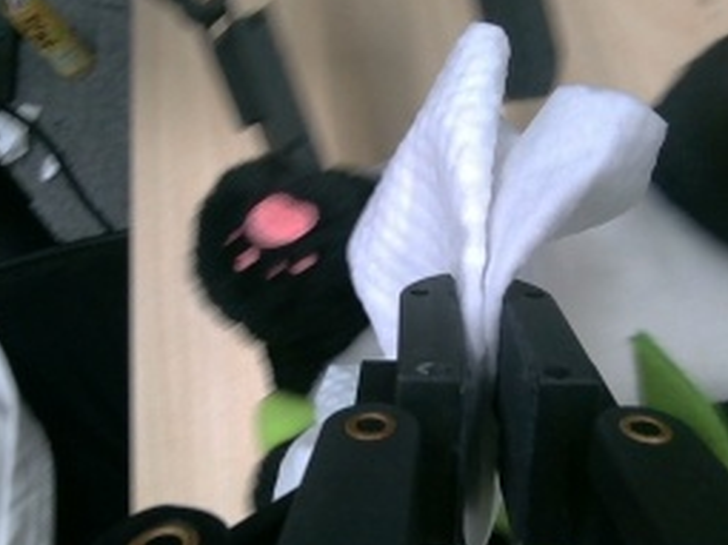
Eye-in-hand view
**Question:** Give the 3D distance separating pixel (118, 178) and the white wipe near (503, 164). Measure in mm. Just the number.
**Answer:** 1062

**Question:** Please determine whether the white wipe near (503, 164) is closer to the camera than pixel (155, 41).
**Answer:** Yes.

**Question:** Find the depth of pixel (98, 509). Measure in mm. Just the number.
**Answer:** 322

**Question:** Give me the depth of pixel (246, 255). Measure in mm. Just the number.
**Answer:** 134

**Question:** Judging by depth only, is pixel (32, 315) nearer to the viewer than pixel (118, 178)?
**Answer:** Yes.

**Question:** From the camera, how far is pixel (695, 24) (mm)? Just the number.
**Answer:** 261

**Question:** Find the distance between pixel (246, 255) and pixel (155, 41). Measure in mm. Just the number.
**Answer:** 205

